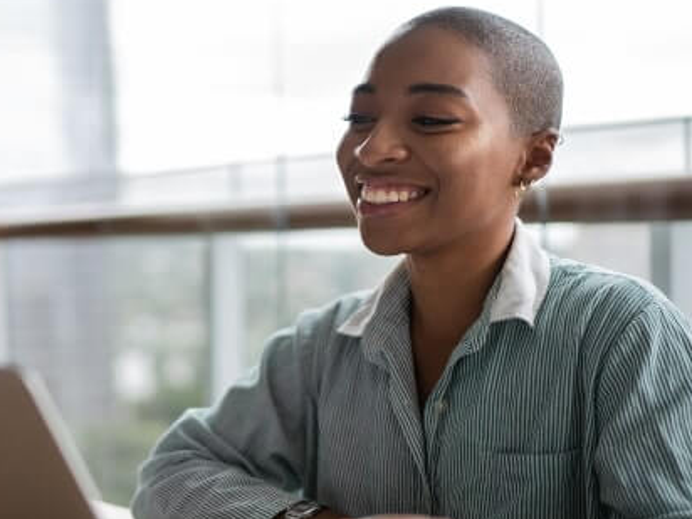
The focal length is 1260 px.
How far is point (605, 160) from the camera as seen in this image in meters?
2.31

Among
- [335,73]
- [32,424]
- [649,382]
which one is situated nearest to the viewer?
[32,424]

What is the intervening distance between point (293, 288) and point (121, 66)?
3.06ft

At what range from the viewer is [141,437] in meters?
3.51

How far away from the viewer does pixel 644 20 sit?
224 cm

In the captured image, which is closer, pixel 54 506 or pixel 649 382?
pixel 54 506

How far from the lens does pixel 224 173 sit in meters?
3.12

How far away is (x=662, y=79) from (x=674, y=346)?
41.9 inches

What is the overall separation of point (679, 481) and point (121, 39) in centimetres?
262

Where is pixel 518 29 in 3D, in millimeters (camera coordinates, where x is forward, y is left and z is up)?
(1456, -193, 260)

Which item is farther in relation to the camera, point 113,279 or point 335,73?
point 113,279

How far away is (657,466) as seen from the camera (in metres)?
1.15

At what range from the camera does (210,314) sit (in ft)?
10.7

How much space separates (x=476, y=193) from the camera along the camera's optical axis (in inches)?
54.6

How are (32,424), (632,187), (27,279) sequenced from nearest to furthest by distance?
1. (32,424)
2. (632,187)
3. (27,279)

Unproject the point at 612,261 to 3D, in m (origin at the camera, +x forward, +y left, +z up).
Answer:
(2.30, -0.47, 0.00)

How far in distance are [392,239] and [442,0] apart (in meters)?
1.26

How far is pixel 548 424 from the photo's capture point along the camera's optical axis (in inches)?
51.8

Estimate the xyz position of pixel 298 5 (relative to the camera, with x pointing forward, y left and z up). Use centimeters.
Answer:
(288, 11, 57)

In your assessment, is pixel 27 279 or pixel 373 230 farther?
pixel 27 279

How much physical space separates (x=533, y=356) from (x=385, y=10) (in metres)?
1.46

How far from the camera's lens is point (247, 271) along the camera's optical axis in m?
3.10

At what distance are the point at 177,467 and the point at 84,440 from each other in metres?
2.32
